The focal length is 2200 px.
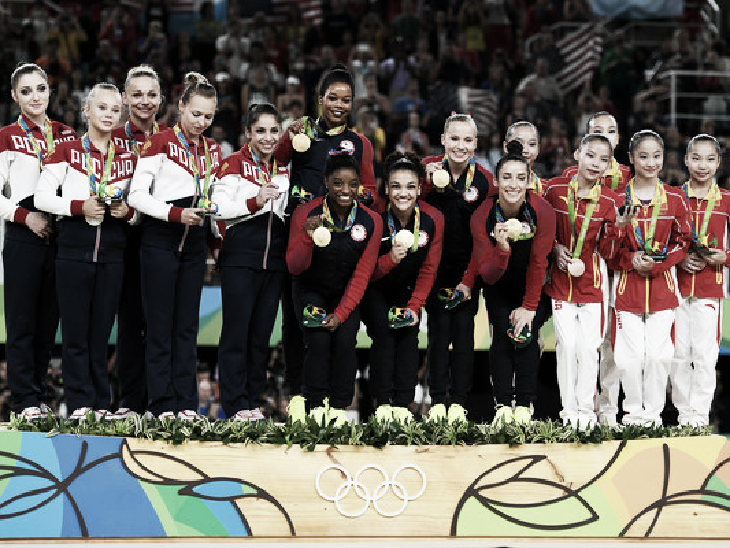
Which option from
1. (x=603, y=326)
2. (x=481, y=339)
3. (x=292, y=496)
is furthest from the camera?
(x=481, y=339)

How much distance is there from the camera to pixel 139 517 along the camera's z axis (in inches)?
449

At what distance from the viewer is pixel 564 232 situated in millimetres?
13822

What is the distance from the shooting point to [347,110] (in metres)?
13.6

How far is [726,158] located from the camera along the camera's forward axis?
26.0m

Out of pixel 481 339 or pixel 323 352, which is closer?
pixel 323 352

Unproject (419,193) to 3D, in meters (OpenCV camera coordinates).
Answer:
(0.34, -0.50, 13.58)

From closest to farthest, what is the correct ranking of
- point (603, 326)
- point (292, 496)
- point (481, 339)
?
point (292, 496) < point (603, 326) < point (481, 339)

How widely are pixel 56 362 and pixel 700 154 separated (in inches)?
409

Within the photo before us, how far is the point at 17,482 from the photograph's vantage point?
11489 mm

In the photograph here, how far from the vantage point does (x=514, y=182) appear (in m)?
13.0

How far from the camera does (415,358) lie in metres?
13.4

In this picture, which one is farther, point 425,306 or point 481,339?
point 481,339

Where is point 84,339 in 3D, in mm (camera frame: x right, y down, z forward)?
(-1634, 379, 12779)

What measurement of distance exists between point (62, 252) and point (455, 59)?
16.4 meters

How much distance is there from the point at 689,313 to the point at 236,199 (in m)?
3.48

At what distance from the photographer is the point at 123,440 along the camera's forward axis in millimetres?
11756

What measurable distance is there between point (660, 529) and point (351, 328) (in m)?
2.31

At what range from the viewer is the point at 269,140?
13351 millimetres

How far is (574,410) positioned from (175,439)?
10.2 ft

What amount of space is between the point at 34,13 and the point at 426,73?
18.1 feet

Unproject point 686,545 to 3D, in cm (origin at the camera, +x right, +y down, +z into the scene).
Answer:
(170, 144, 1163)
